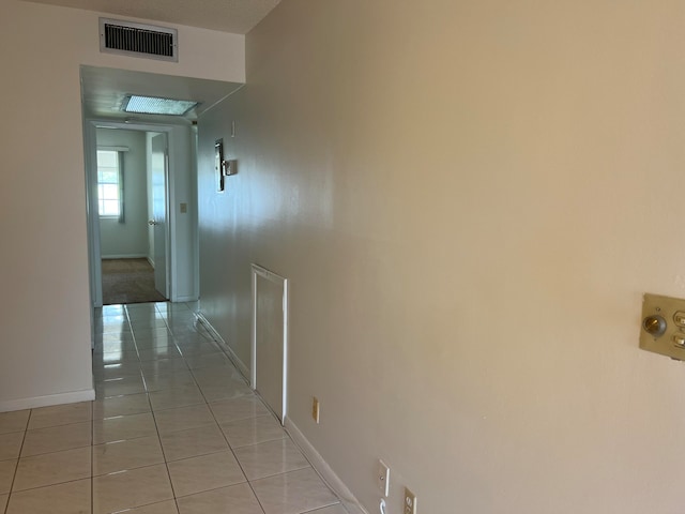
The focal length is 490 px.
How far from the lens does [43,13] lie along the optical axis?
293cm

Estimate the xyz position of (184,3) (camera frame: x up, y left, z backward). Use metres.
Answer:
(1.47, 0.92, -2.88)

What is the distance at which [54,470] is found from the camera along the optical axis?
243cm

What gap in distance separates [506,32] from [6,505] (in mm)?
2634

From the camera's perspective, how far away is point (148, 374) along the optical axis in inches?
147

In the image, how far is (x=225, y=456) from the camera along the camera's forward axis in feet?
8.47

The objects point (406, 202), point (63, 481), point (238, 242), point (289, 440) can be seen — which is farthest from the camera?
point (238, 242)

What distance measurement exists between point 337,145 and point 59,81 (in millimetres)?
1993

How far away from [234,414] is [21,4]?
273 centimetres

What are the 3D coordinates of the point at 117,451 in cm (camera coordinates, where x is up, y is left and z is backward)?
(-103, 119, -262)

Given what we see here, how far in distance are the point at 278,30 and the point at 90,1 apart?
112cm

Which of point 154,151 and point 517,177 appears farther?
point 154,151

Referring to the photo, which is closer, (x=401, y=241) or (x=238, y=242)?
(x=401, y=241)

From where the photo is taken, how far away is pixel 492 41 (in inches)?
50.2

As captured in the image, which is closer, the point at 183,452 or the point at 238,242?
the point at 183,452

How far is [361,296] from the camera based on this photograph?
197cm

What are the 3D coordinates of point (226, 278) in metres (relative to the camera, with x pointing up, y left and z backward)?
(-0.18, 0.96, -4.09)

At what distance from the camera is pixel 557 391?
43.9 inches

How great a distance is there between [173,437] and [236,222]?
1.59 m

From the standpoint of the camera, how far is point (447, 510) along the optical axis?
4.93ft

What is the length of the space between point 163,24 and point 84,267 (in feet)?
5.44

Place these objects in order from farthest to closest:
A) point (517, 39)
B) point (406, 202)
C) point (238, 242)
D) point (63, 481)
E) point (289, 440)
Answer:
point (238, 242)
point (289, 440)
point (63, 481)
point (406, 202)
point (517, 39)

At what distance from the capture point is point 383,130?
1.78 metres
